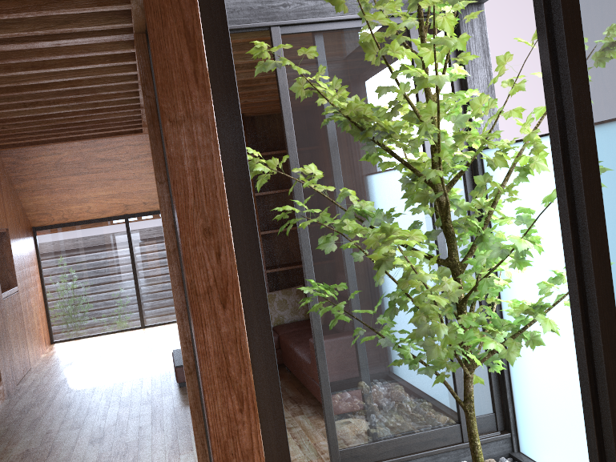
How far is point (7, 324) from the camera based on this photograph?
6.96 meters

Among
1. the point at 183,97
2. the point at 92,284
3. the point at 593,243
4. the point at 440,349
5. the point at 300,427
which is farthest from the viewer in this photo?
the point at 92,284

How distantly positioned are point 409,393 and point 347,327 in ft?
1.62

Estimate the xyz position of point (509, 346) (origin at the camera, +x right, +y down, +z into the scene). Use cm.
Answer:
(75, 43, 264)

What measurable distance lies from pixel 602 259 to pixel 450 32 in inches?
36.0

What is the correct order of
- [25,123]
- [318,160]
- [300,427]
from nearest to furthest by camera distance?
[318,160], [300,427], [25,123]

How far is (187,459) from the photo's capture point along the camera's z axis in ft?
13.6

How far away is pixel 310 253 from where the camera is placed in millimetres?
3576

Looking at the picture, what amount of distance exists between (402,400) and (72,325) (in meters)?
6.76

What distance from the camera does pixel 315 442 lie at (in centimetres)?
412

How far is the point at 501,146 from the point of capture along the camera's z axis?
2.63 metres

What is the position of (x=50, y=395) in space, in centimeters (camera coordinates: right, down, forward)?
(-228, 147, 628)

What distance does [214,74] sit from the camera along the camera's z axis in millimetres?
1437

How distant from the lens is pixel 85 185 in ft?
28.7

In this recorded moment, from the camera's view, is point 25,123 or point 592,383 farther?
point 25,123

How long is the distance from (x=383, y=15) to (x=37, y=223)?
308 inches

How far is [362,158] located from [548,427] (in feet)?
5.67

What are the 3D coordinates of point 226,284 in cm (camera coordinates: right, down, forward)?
(-16, 11, 139)

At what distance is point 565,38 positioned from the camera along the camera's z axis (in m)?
1.57

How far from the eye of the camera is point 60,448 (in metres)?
4.68

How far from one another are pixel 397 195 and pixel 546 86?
206 centimetres

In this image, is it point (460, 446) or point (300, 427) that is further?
point (300, 427)
